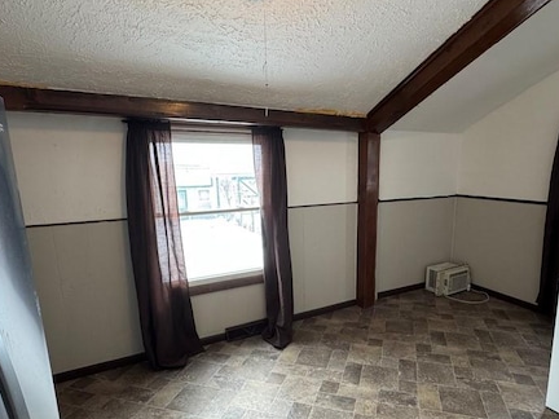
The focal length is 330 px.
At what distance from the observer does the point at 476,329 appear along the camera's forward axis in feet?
9.43

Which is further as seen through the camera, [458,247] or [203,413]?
[458,247]

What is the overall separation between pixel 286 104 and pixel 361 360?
218cm

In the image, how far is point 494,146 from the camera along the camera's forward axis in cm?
351

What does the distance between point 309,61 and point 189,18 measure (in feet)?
2.58

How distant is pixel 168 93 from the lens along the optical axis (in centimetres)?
241

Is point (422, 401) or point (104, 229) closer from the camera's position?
point (422, 401)

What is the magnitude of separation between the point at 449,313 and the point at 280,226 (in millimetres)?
2049

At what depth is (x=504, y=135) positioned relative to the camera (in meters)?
3.40

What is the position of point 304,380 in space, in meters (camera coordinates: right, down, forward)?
(0.20, 1.27, 2.34)

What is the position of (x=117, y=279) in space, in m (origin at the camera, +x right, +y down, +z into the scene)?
(-1.23, 0.56, 2.65)

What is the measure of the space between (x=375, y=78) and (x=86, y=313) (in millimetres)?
2828

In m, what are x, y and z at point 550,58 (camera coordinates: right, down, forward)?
(2.32, -1.28, 2.62)

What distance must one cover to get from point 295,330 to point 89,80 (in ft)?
8.30

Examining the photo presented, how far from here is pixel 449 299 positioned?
358 cm

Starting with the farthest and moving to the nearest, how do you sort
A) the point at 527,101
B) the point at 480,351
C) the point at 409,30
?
the point at 527,101, the point at 480,351, the point at 409,30

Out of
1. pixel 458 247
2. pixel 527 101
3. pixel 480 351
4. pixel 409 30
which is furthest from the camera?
pixel 458 247

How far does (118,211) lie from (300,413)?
6.40 ft

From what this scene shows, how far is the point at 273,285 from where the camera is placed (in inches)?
117

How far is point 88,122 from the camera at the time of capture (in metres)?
2.49

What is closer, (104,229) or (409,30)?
(409,30)

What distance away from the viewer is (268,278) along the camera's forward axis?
2981 mm

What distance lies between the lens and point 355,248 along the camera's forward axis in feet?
11.5
